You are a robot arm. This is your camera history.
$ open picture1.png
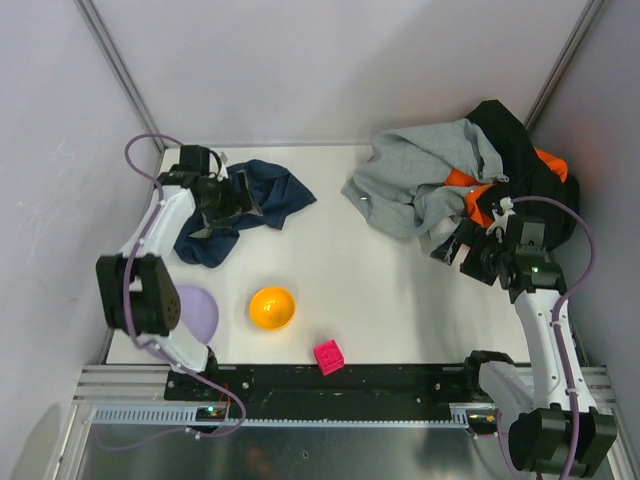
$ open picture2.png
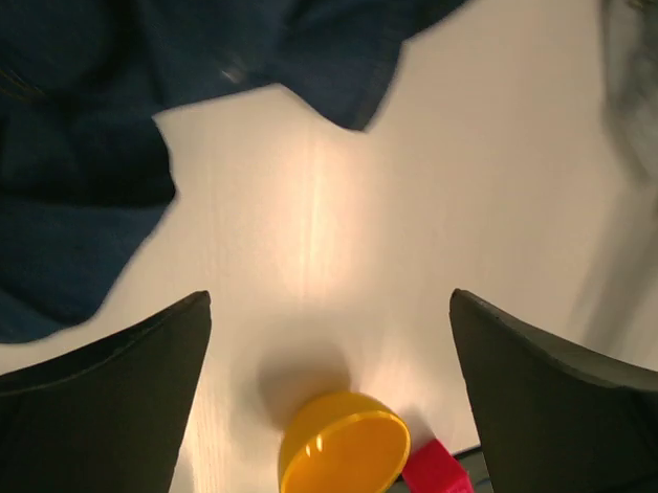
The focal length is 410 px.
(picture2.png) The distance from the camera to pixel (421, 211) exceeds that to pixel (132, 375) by 22.9 centimetres.
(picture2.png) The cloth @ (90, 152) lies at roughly 20.4 centimetres from the camera.
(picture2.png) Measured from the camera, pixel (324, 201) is 28.3 centimetres away.
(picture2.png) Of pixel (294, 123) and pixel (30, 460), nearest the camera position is pixel (30, 460).
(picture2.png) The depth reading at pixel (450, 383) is 42.6 centimetres.
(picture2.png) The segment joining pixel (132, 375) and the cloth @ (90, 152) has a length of 15.4 centimetres.
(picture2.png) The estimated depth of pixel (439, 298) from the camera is 36.8 centimetres.
